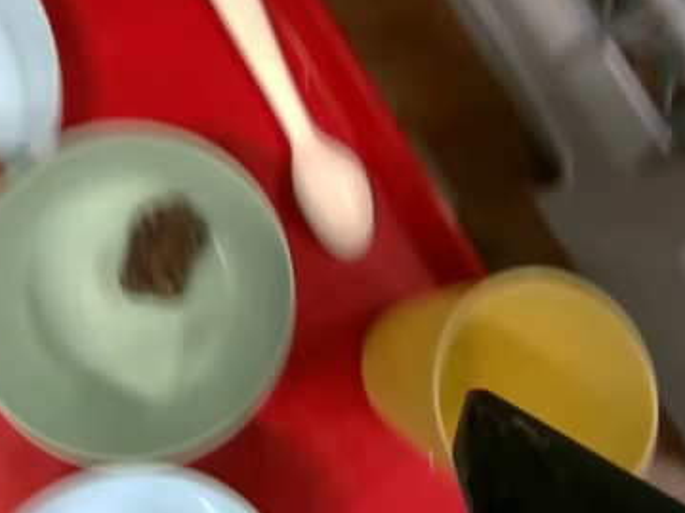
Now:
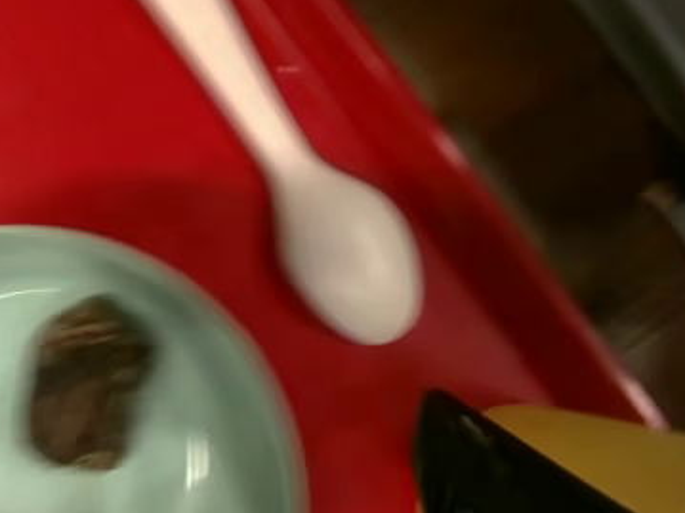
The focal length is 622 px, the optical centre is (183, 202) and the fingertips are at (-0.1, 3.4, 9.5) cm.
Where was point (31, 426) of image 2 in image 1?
[125, 273]
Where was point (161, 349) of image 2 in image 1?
[210, 233]
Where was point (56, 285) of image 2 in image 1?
[151, 181]
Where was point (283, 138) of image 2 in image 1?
[300, 118]
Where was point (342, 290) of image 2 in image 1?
[327, 220]
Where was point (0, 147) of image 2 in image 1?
[123, 98]
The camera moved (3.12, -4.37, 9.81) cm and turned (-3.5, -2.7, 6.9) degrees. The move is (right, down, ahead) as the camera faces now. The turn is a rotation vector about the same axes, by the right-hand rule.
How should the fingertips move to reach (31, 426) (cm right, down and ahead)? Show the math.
In image 1: (125, 273)
Lens distortion: small
Without the rotation = (125, 273) rotated by (3.5, 2.7, -6.9) degrees = (161, 239)
Disparity in y = 239 - 426 = -187 px
Pixels from centre = 239 - 202 = 37 px
Depth = (focal length × move down - pixels from centre × move ahead) / disparity = (622 × (-4.37) - 37 × 9.81) / (-187) = (-2718.14 - 362.97) / (-187) = -3081.11 / (-187) = 16.5 cm
Right of the camera = (x - centre x) × depth / focal length = (31 - 183) × 16.5 / 622 = -4.0 cm
Down from the camera = (y - centre y) × depth / focal length = (426 - 202) × 16.5 / 622 = 5.9 cm
Offset = (right, down, depth) - fingertips = (-4.0, 5.9, 16.5) - (-0.1, 3.4, 9.5) = (-3.9, 2.5, 7.0) cm
Between the fingers? no
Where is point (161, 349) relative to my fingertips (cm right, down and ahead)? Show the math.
In image 1: (210, 233)
Lens distortion: small
Without the rotation = (210, 233) rotated by (3.5, 2.7, -6.9) degrees = (241, 190)
Disparity in y = 190 - 349 = -159 px
Pixels from centre = 190 - 202 = -12 px
Depth = (focal length × move down - pixels from centre × move ahead) / disparity = (622 × (-4.37) - (-12) × 9.81) / (-159) = (-2718.14 - (-117.72)) / (-159) = -2600.42 / (-159) = 16.4 cm
Right of the camera = (x - centre x) × depth / focal length = (161 - 183) × 16.4 / 622 = -0.6 cm
Down from the camera = (y - centre y) × depth / focal length = (349 - 202) × 16.4 / 622 = 3.9 cm
Offset = (right, down, depth) - fingertips = (-0.6, 3.9, 16.4) - (-0.1, 3.4, 9.5) = (-0.5, 0.5, 6.9) cm
Between the fingers? no
